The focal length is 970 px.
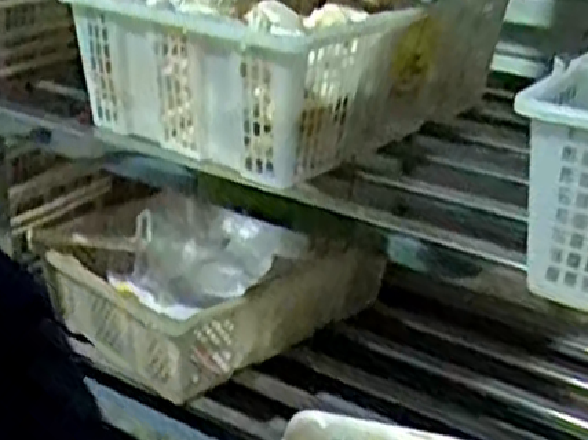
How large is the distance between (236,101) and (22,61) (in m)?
0.589

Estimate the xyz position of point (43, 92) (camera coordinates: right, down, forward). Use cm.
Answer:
(-33.7, -17.1, 128.8)

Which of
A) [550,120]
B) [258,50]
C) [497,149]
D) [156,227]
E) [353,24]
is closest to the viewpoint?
[550,120]

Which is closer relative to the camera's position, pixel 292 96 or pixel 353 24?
pixel 292 96

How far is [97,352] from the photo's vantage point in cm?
143.5

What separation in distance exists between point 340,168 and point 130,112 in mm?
259

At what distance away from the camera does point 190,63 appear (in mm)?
994

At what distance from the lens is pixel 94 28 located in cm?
108.4

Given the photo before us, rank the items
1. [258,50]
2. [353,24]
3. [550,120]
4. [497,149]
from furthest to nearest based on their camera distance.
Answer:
1. [497,149]
2. [353,24]
3. [258,50]
4. [550,120]

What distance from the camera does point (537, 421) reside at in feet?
4.543

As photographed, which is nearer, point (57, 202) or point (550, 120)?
point (550, 120)

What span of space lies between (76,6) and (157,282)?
550 millimetres

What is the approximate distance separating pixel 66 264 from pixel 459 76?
0.636 metres

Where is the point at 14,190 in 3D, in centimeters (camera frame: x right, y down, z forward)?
(-39.9, -4.2, 136.8)

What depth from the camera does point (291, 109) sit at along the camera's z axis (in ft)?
3.154

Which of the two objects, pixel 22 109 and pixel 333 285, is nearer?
pixel 22 109

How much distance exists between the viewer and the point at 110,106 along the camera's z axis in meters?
1.120

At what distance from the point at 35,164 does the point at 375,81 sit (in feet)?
1.809

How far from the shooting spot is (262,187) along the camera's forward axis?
1006 mm

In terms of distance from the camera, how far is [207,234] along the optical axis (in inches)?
64.22

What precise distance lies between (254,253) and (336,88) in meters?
0.651

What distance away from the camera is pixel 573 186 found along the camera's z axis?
72.9 centimetres

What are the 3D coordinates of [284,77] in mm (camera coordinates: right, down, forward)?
(-9, -139, 936)
